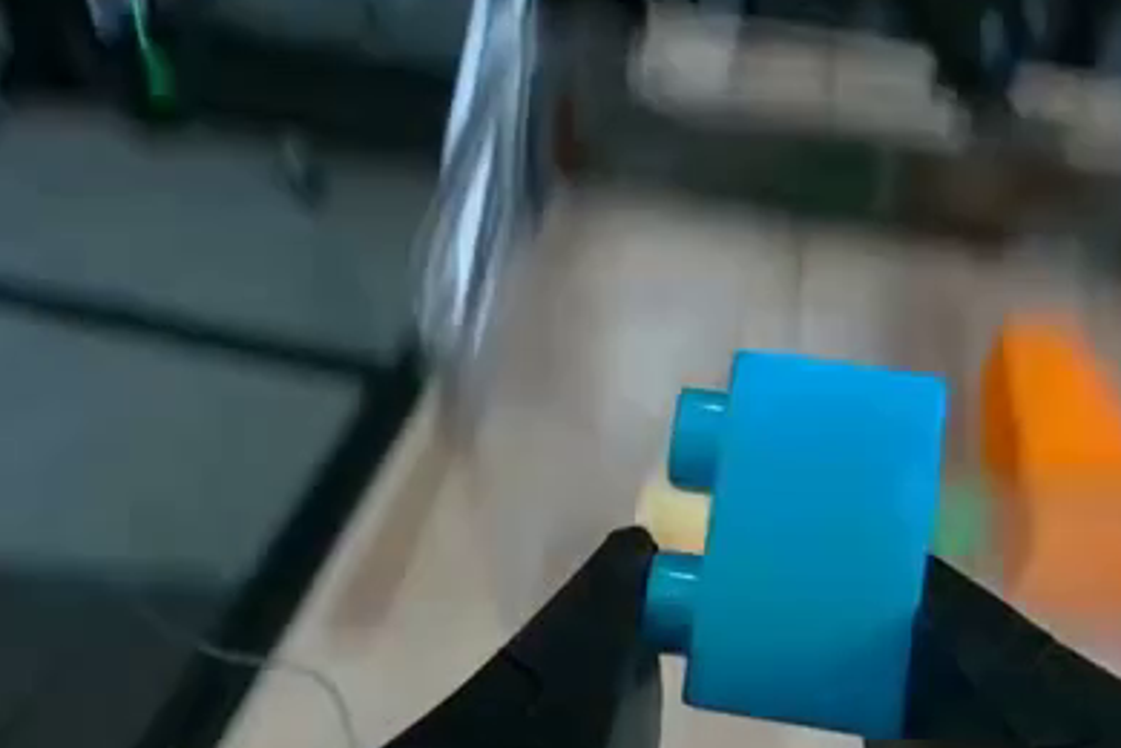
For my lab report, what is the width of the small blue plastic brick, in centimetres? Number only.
1.9
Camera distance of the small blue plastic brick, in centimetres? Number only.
8.2
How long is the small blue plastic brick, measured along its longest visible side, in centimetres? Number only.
3.1
